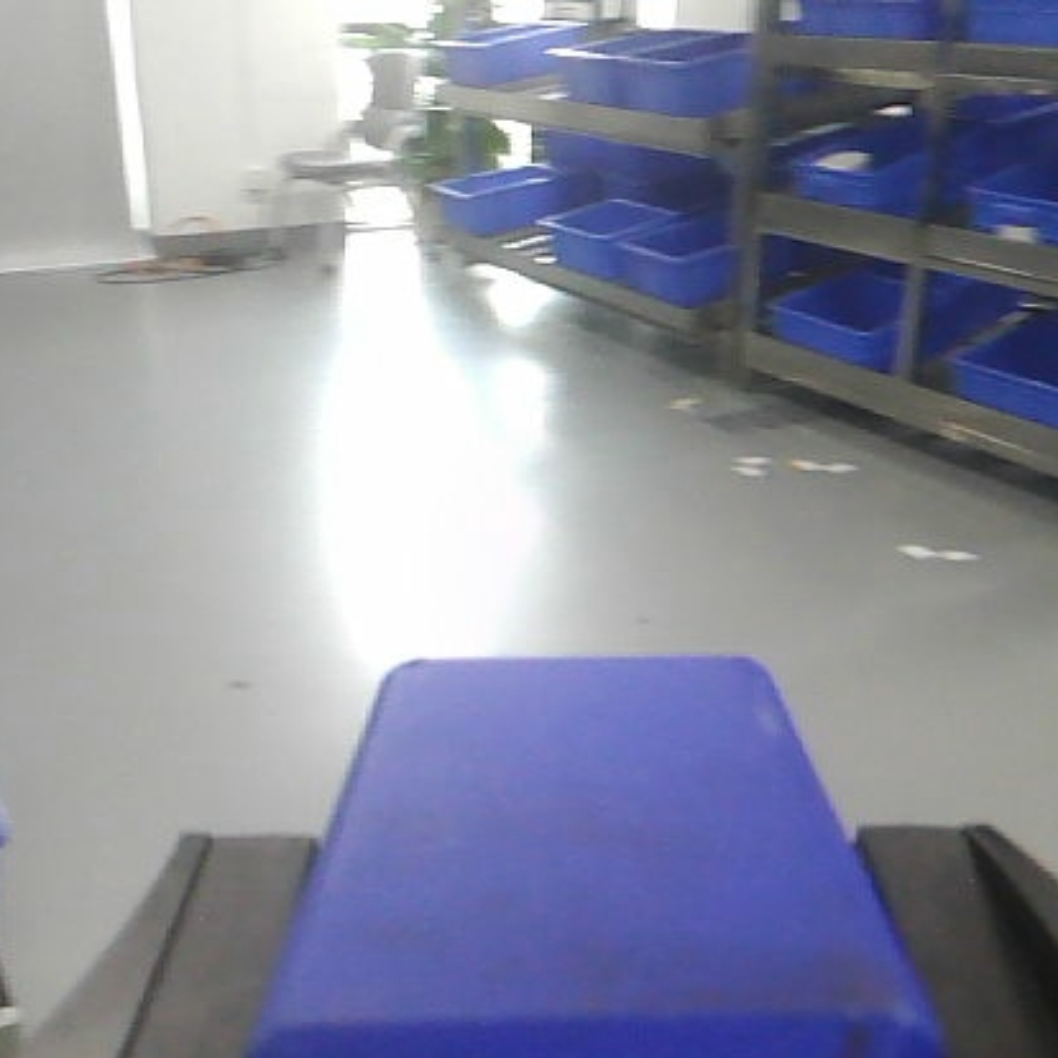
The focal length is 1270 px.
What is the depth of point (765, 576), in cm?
267.1
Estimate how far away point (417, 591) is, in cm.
263.4
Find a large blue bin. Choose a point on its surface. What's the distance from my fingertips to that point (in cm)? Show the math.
Where the fingertips would meet: at (590, 887), depth ≈ 12.0 cm
Large blue bin: at (596, 985), depth ≈ 8.9 cm
Forward = object depth - fingertip depth = 8.9 - 12.0 = -3.1 cm
Right of the fingertips ≈ 0.0 cm
Down from the fingertips ≈ -0.1 cm
Straight-line distance = √(forward² + right² + down²) = √((-3.1)² + 0.0² + (-0.1)²) = 3.1 cm
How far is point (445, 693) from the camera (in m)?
0.14
